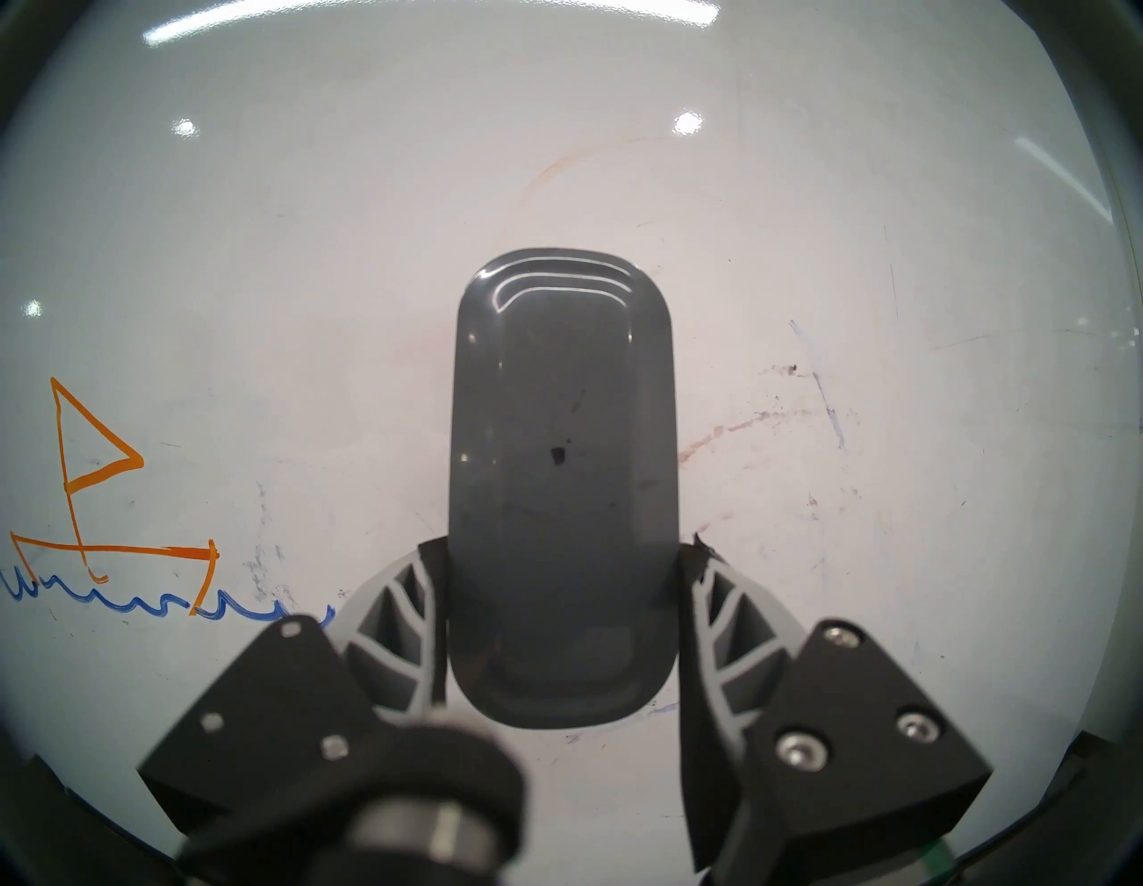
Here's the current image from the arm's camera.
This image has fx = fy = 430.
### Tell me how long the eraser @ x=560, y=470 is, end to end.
approximately 12.7 cm

